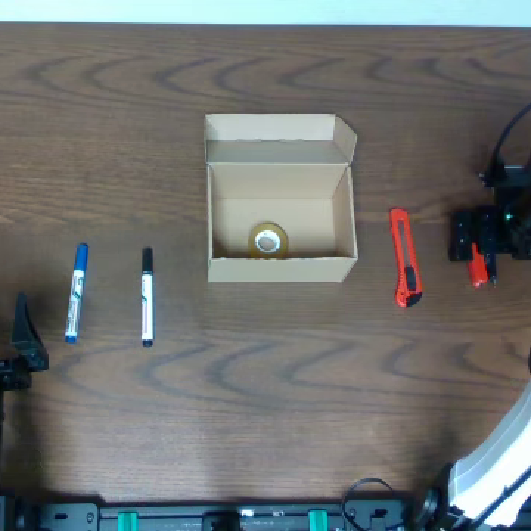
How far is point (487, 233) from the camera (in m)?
0.853
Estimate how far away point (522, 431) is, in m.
0.587
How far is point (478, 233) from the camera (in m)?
0.853
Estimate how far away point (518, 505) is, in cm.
64.6
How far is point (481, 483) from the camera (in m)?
0.644
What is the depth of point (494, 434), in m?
0.645
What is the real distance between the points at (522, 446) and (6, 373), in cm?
49.5
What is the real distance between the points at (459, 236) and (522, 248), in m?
0.076
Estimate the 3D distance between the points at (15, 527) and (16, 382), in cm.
14.6
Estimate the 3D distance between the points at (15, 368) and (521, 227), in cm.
59.7
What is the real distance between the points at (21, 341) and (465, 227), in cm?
57.5
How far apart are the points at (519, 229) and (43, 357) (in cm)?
57.2
